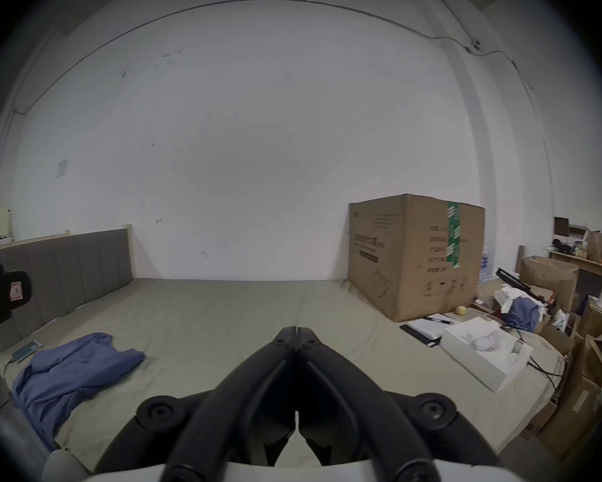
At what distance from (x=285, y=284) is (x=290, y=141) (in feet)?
2.876

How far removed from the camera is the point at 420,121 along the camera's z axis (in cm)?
119.2

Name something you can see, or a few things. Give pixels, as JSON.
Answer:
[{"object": "white tray", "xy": [484, 355]}, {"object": "blue short-sleeved shirt", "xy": [69, 370]}]

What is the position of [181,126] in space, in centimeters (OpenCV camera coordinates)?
(-79.5, -78.0, 102.9)

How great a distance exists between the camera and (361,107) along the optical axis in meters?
1.146

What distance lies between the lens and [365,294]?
98.5cm

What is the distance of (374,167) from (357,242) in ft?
1.750

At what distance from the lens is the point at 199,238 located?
1.136m

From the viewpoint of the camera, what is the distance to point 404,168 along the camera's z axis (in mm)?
1225

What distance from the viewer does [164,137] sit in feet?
3.349

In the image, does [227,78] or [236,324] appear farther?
[227,78]

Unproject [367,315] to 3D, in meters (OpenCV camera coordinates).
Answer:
(0.278, 0.306, 0.748)

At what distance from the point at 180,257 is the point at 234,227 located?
42.4 cm

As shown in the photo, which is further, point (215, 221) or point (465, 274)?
point (215, 221)

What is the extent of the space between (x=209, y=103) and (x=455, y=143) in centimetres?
195.7

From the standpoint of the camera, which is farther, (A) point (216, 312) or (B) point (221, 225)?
(B) point (221, 225)

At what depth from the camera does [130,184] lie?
1.020 meters

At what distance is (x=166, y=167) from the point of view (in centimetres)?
105.2
